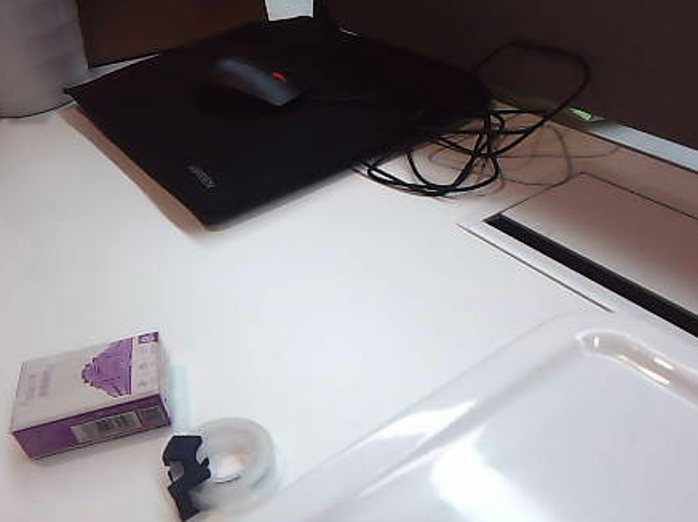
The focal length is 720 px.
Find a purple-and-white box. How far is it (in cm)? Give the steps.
Position in the image: (98, 393)
Opposite edges: (14, 414), (166, 376)
Apparent size = √((166 − 14)² + (414 − 376)²) = 157 px
True size ≈ 7.6 cm
Distance = focal length × true size ÷ apparent size = 720 × 7.6 ÷ 157 = 34.9 cm
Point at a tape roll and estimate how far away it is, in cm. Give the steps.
Position in the image: (238, 452)
Opposite edges: (230, 418), (233, 508)
Apparent size = √((233 − 230)² + (508 − 418)²) = 90 px
True size ≈ 4.5 cm
Distance = focal length × true size ÷ apparent size = 720 × 4.5 ÷ 90 = 36.0 cm
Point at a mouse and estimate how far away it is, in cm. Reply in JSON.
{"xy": [238, 74], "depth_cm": 64.3}
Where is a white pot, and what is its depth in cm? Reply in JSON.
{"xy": [8, 32], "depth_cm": 72.9}
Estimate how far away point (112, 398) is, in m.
0.361
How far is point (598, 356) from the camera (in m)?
0.365
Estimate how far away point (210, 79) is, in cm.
66.8
